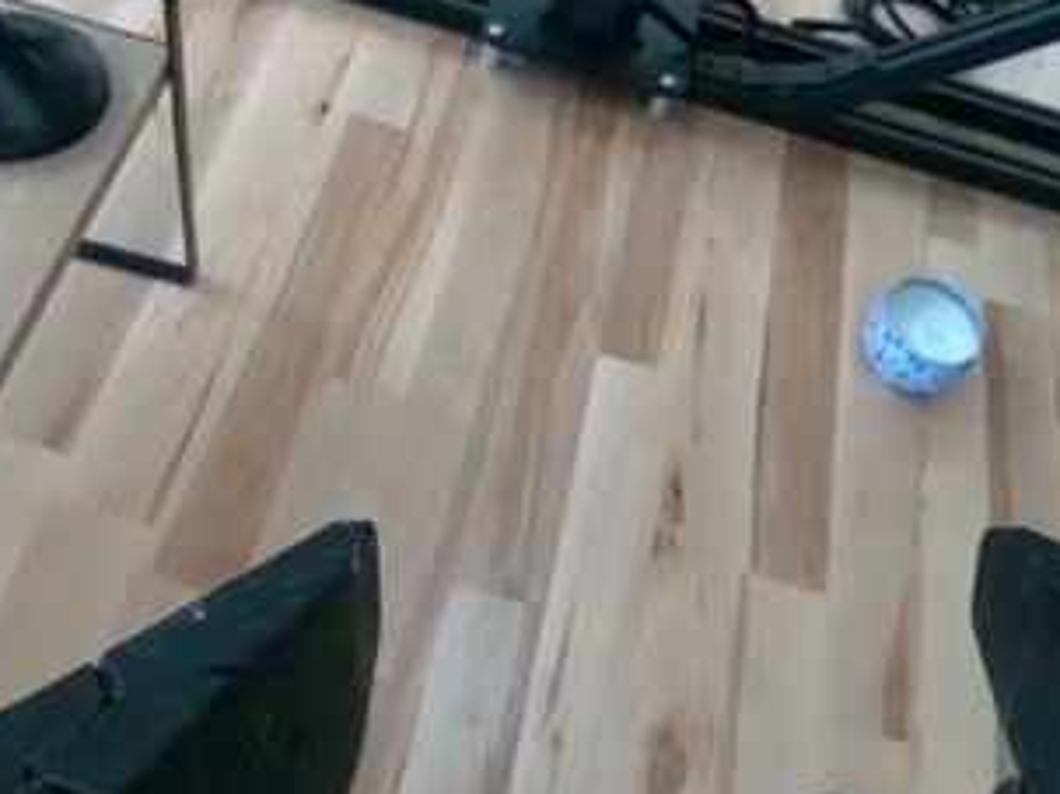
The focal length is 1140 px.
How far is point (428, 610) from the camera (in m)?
0.508
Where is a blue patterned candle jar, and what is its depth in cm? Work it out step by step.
Pixel: (928, 323)
Endpoints: (882, 296), (961, 375)
Size in pixels = √((961 − 882)² + (375 − 296)²) = 112 px
True size ≈ 6.0 cm
Depth = focal length × true size / size in pixels = 1140 × 6.0 / 112 = 61.1 cm
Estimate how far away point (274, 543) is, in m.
0.507
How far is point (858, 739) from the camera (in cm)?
52.2
